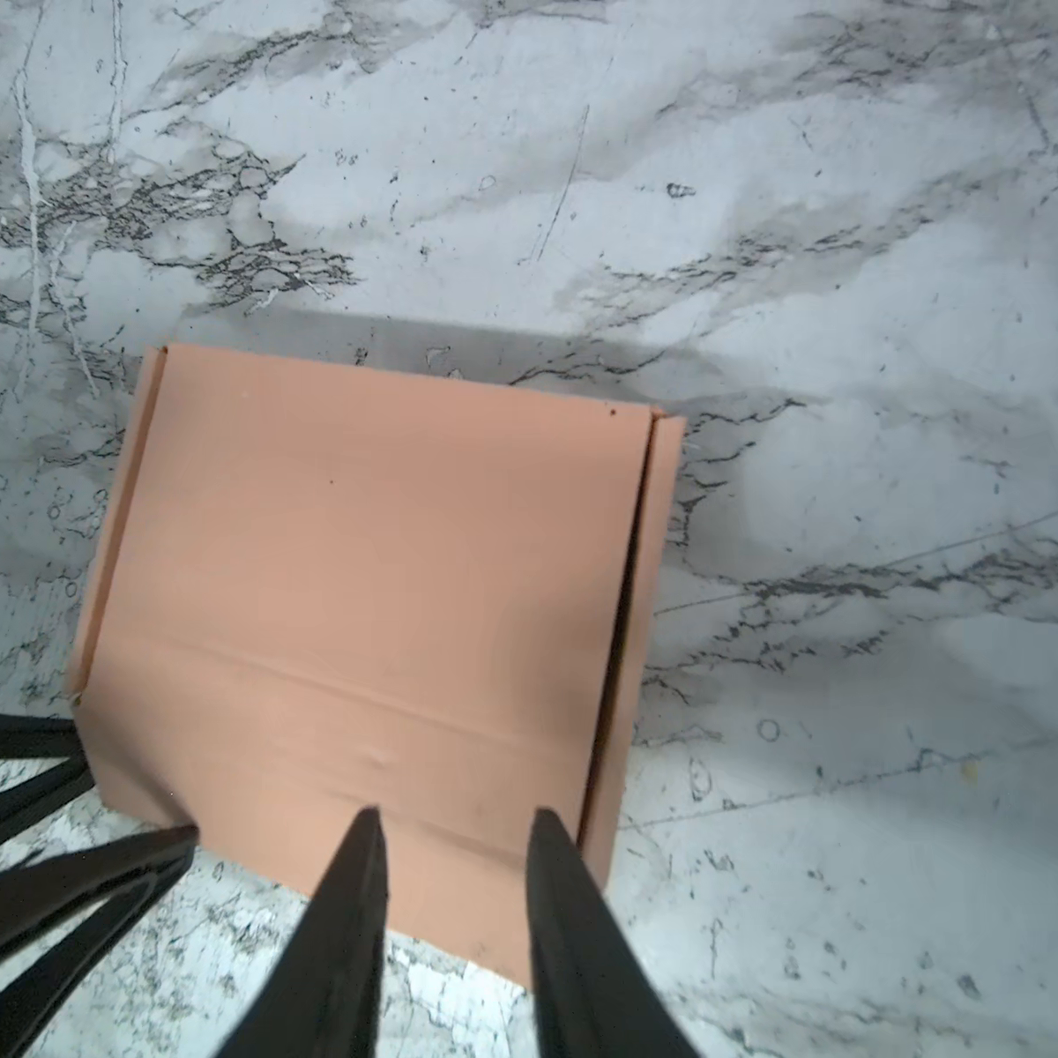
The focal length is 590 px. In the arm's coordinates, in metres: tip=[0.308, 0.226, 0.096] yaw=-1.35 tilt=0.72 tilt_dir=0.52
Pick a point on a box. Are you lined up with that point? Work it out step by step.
Box: pixel (363, 622)
Going straight down, the gripper lands at: (515, 790)
Offset right in the image ≈ -0.038 m
Offset up in the image ≈ 0.036 m
Image right, in the arm's axes = (cos(yaw), sin(yaw)) = (cos(-1.35), sin(-1.35)) = (0.219, -0.976)
Image up, in the arm's axes = (-sin(yaw), cos(yaw)) = (0.976, 0.219)
Move = offset right · image right + offset up · image up = -0.038 · (0.219, -0.976) + 0.036 · (0.976, 0.219) = (0.027, 0.045) m
Goal = tip + move = (0.308, 0.226) + (0.027, 0.045) = (0.335, 0.271) m
Distance to move = √(0.027² + 0.045²) = 0.052 m
Lined up (within 0.02 m)? 0.052 ≥ 0.02, so no
